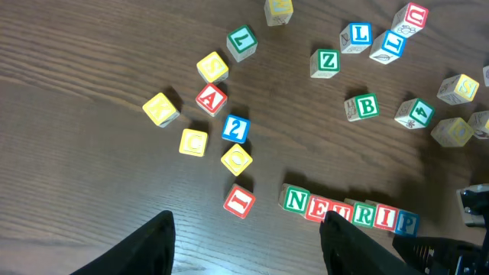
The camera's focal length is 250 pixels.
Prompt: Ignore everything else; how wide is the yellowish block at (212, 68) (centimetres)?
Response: 3.2 cm

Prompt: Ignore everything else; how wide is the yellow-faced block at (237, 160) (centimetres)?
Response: 3.0 cm

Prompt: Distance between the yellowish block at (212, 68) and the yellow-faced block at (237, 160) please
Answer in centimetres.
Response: 11.9 cm

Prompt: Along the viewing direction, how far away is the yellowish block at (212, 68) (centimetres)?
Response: 31.1 cm

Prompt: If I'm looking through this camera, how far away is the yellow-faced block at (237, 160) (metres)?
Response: 0.308 m

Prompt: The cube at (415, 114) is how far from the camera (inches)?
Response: 13.1 in

